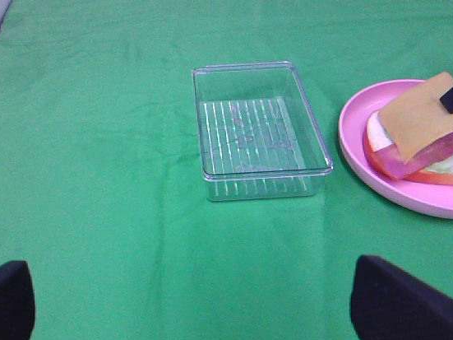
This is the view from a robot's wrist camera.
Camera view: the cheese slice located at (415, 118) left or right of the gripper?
right
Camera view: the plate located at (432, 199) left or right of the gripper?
right
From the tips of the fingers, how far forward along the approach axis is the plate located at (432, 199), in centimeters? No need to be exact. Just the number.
30
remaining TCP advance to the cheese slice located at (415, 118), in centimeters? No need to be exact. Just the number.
33
